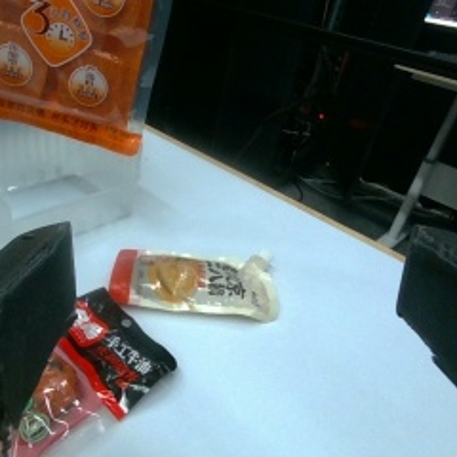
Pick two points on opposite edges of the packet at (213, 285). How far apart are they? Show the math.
Real size: about 16.1 cm
Edge pixels: (109, 284), (273, 286)
Size in the image = sqrt((273 - 109)^2 + (286 - 284)^2) = 164 px
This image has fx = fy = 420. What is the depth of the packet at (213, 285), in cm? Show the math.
Distance from the camera = focal length * real size / size in the image = 420 * 16.1 / 164 = 41.2 cm
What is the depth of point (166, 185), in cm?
59.2
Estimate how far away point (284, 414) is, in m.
0.311
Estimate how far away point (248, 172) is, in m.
1.807
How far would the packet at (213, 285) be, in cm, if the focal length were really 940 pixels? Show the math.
Distance from the camera = focal length * real size / size in the image = 940 * 16.1 / 164 = 92.3 cm
